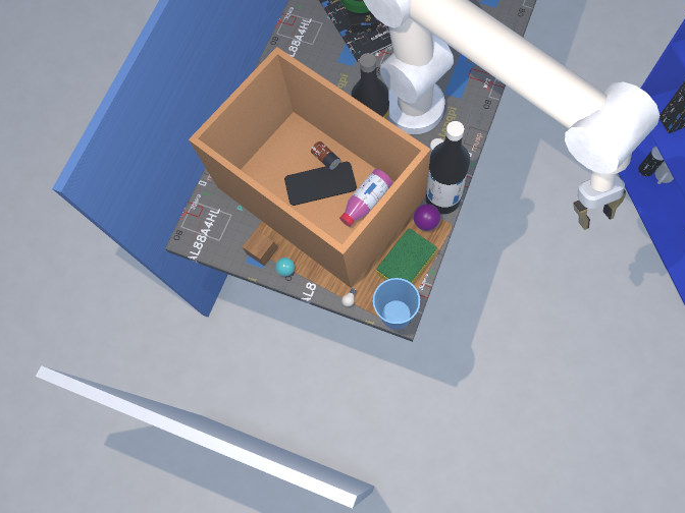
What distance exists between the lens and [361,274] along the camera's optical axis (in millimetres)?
1368

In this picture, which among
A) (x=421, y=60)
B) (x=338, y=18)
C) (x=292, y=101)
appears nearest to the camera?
(x=421, y=60)

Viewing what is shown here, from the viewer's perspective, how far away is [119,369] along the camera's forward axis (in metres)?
2.18

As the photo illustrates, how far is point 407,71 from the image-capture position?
1276 millimetres

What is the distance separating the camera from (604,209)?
126.1cm

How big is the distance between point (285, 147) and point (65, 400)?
4.142ft

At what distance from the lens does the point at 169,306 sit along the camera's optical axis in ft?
7.35

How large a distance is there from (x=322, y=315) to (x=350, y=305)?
861 mm

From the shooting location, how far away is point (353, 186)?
4.683 ft

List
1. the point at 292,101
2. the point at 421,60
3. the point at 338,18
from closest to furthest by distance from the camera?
1. the point at 421,60
2. the point at 292,101
3. the point at 338,18

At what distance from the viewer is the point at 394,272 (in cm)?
133.2

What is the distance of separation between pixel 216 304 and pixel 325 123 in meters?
1.00

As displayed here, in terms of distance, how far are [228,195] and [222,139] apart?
0.16 meters

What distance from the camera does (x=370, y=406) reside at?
208.4cm

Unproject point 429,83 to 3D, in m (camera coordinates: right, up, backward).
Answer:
(0.175, 0.347, -1.312)

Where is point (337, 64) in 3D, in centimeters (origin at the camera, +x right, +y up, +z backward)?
(-1.1, 45.3, -154.5)

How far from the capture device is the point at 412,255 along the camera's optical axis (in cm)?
134.0

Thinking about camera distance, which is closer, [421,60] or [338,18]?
[421,60]

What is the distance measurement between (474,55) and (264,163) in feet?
1.82

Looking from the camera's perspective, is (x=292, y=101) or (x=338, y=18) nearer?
(x=292, y=101)

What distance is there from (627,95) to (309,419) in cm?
142.1

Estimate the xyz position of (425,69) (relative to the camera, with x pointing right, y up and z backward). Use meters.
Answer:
(0.164, 0.369, -1.288)
